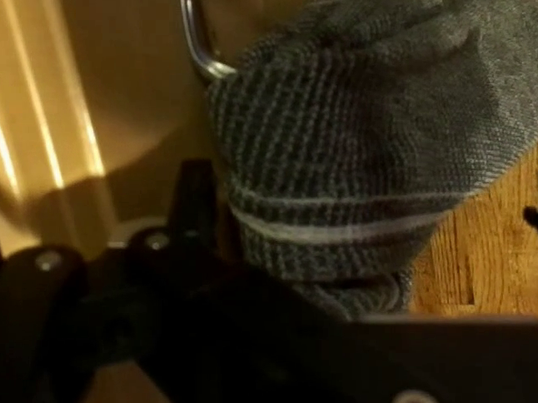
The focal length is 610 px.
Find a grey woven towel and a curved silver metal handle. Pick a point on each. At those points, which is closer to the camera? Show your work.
Grey woven towel: pixel (386, 102), depth ≈ 20.2 cm
Curved silver metal handle: pixel (212, 69), depth ≈ 17.6 cm
Compare the depths: 17.6 < 20.2
Answer: curved silver metal handle
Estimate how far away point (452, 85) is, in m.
0.266
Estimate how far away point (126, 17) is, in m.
0.151
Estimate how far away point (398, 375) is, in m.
0.074
